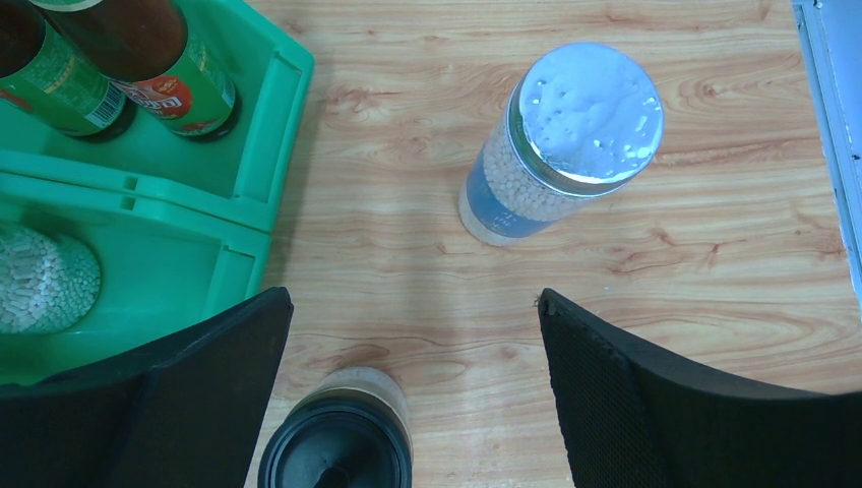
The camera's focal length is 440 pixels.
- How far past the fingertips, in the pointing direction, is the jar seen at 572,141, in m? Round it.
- 0.05 m
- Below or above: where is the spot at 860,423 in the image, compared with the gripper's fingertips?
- below
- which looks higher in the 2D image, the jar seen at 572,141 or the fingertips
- the jar seen at 572,141
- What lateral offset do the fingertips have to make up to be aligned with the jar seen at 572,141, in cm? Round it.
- right by 6 cm
